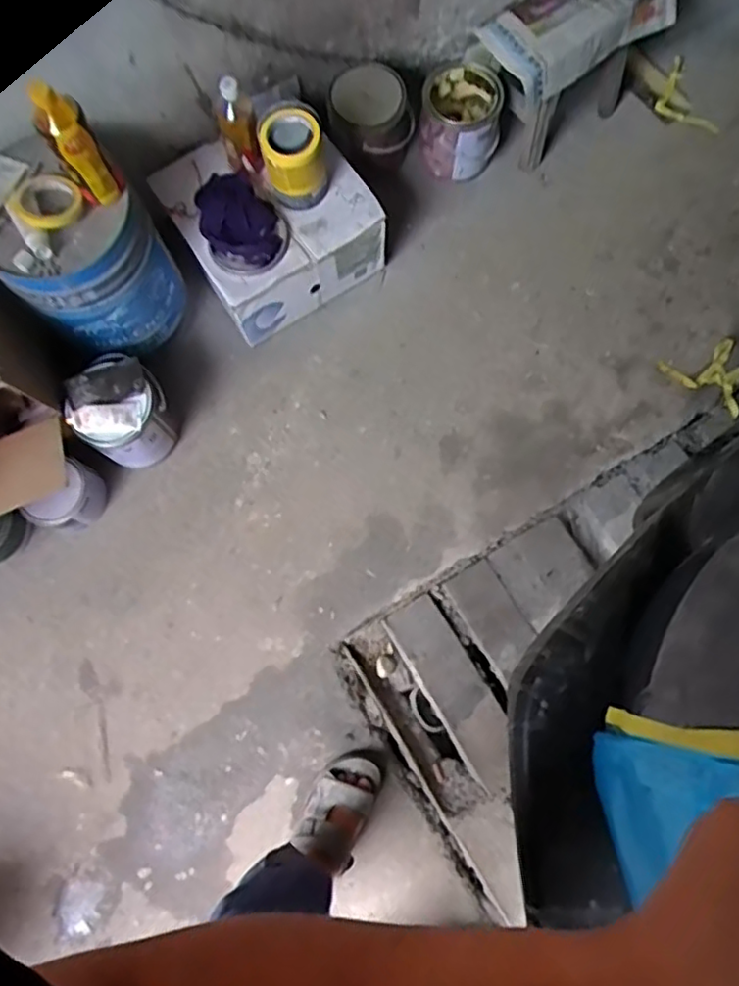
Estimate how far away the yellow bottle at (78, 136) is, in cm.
86.1
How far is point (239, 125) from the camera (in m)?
1.077
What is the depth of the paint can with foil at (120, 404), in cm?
110.8
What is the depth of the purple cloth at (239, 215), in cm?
114.3
